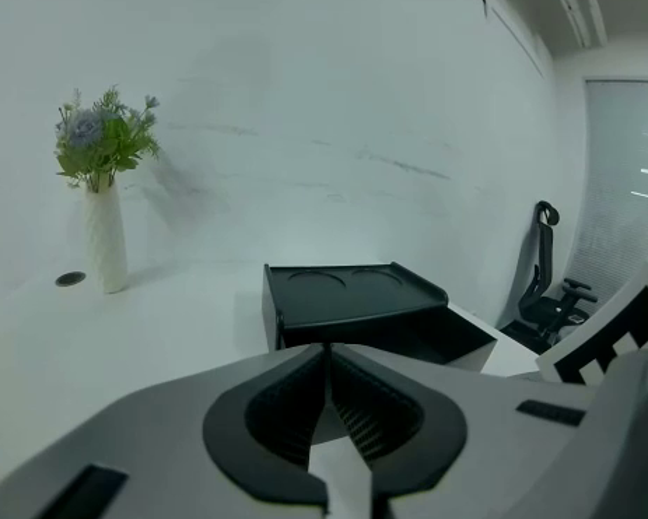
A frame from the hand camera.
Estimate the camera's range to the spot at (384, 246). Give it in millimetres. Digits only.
612
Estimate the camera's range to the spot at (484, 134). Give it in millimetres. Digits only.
639
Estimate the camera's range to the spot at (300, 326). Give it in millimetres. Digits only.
188
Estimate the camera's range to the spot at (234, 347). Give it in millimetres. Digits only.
248
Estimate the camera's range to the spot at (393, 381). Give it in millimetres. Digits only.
65
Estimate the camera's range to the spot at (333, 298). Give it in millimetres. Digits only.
242
